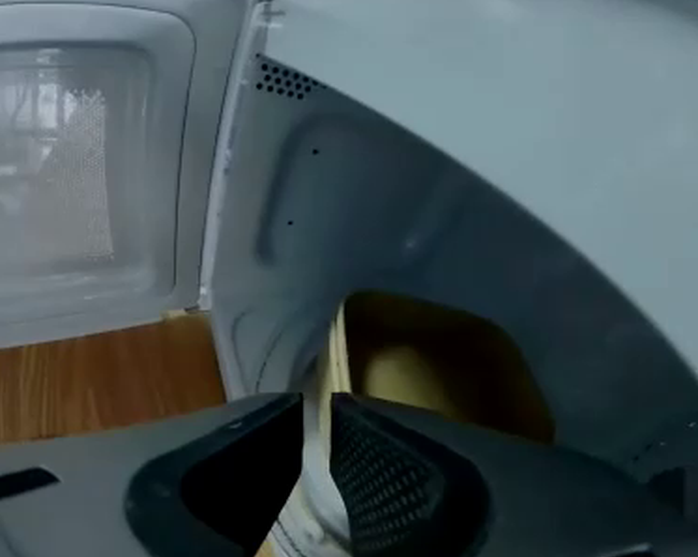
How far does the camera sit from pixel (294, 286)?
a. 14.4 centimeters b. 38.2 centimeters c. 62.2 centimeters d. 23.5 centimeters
d.
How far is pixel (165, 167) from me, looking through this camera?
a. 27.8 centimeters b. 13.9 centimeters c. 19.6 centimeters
b.
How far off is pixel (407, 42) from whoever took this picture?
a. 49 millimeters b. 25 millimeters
a.
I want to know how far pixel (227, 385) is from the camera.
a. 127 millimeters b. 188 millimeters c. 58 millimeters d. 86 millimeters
b.
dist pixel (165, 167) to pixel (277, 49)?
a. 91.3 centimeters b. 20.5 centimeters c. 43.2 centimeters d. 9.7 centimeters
d.
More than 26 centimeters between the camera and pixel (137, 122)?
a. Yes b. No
b.
